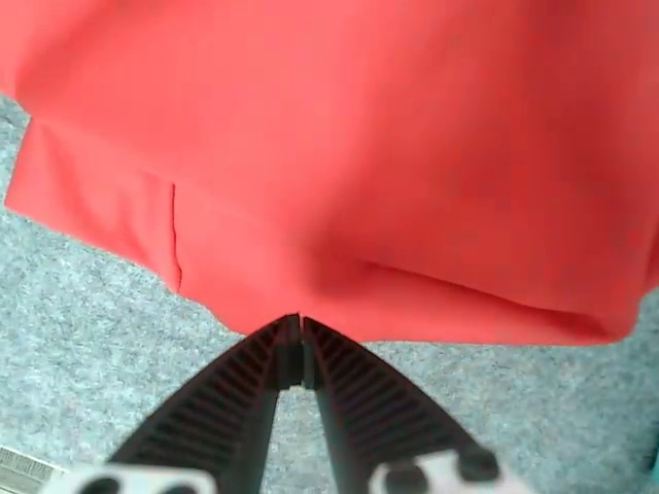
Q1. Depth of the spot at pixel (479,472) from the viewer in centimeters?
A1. 7.3

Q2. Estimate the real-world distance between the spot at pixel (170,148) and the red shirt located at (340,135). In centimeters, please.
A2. 4.7

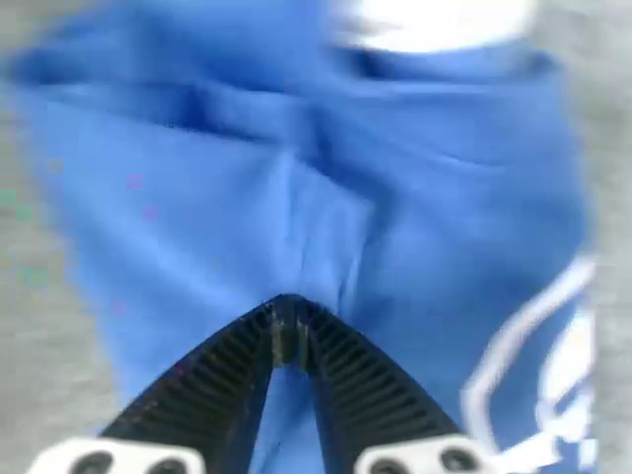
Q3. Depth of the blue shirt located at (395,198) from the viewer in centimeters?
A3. 12.2

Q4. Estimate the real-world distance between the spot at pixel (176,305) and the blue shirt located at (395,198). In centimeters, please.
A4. 7.0

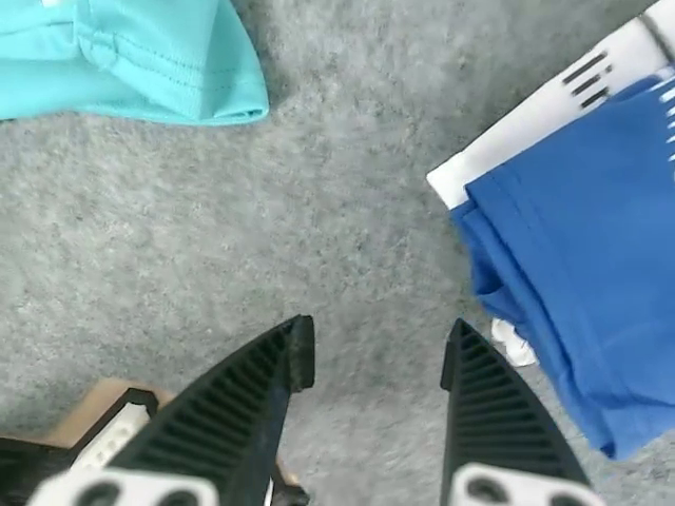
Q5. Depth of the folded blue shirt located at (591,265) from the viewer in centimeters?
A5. 19.3

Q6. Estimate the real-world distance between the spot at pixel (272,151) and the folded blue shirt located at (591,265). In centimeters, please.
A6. 14.3

